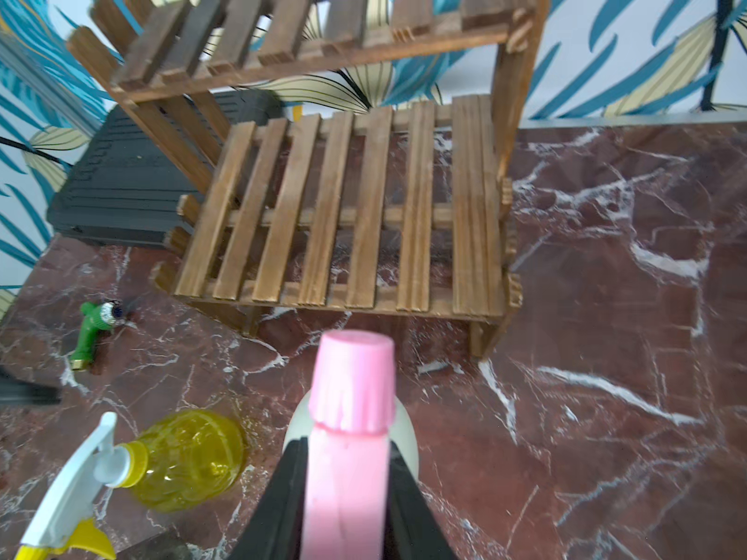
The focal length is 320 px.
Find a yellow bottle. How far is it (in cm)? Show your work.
Position in the image: (193, 443)
Edge pixels: (136, 482), (240, 432)
Size in the image = sqrt((240 - 136)^2 + (482 - 432)^2) = 115 px
Real size: about 11.7 cm
Distance = focal length * real size / size in the image = 320 * 11.7 / 115 = 32.6 cm
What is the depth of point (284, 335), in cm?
42.4
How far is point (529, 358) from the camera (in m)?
0.34
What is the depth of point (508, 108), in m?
0.22
